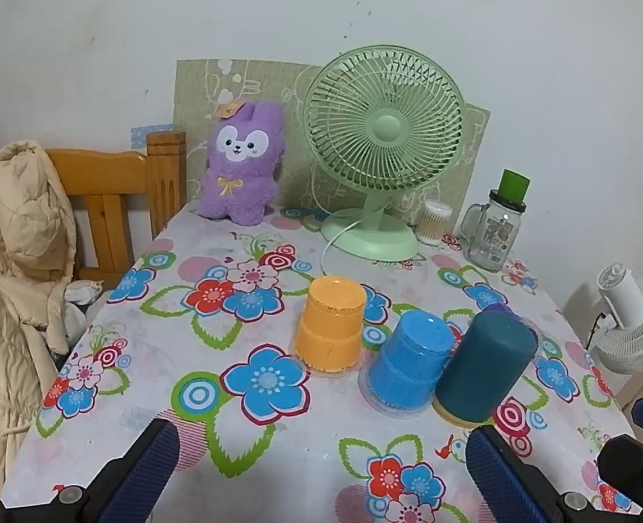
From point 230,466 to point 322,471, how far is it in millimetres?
75

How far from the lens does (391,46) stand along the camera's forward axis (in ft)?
1.246

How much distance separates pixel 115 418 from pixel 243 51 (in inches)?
24.06

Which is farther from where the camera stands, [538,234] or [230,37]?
[538,234]

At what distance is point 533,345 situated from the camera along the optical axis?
25.4 cm

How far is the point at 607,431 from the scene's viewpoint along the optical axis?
0.294 meters

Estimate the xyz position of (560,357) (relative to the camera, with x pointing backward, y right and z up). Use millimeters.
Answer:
(-414, 361, -127)

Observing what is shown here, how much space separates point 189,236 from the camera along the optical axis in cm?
54.2

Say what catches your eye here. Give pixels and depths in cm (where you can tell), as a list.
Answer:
- orange cup [331,322]: 30.4 cm
- dark teal cup [485,368]: 26.0 cm
- white fan [634,324]
- beige coat [0,295]
- blue cup [410,361]: 27.7 cm

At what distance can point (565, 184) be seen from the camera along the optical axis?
0.659 meters

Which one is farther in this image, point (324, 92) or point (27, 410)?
point (324, 92)

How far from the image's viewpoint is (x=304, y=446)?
0.258 meters

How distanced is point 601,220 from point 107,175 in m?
1.178

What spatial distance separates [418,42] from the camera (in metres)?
0.540

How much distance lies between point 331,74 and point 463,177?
38.8 cm

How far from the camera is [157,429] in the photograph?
9.1 cm

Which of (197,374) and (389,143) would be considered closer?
(197,374)

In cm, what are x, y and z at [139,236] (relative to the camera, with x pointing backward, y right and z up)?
(-71.5, -41.2, 7.2)
